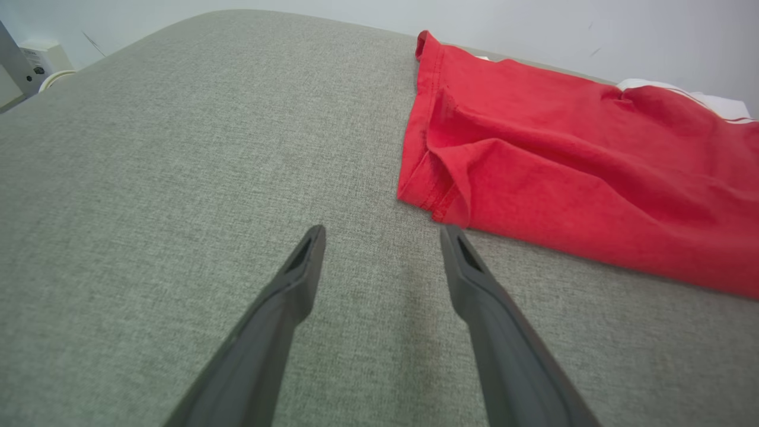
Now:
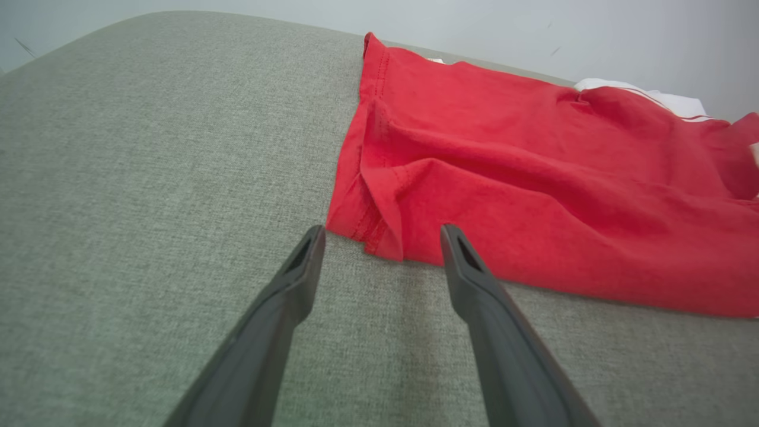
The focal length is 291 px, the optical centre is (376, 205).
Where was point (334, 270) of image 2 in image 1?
[405, 233]
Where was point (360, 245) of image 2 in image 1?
[427, 214]
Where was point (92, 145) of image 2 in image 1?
[191, 121]
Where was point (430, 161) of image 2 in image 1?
[495, 141]
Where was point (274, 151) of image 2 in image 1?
[347, 133]
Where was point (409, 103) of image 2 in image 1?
[462, 95]
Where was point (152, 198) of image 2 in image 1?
[248, 166]
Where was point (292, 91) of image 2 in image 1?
[355, 82]
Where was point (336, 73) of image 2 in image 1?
[392, 67]
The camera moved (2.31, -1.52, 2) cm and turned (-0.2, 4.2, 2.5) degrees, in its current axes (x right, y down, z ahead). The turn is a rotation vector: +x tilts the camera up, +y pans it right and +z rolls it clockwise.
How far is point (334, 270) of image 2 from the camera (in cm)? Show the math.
Same point in image 1: (405, 233)
Lens distortion: small
Corrected for the turn = (405, 233) rotated by (0.2, -4.2, -2.5) degrees = (385, 231)
Shift in x = 385 - 334 = 51 px
Pixels from centre = 385 - 376 = 9 px
Depth = (focal length * move right - pixels from centre * move ahead) / shift = (291 * 2.31 - 9 * 2) / 51 = (672.21 - 18) / 51 = 654.21 / 51 = 12.8 cm
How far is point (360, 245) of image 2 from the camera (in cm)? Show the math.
Same point in image 1: (427, 214)
Lens distortion: small
Corrected for the turn = (427, 214) rotated by (0.2, -4.2, -2.5) degrees = (406, 211)
Shift in x = 406 - 360 = 46 px
Pixels from centre = 406 - 376 = 30 px
Depth = (focal length * move right - pixels from centre * move ahead) / shift = (291 * 2.31 - 30 * 2) / 46 = (672.21 - 60) / 46 = 612.21 / 46 = 13.3 cm
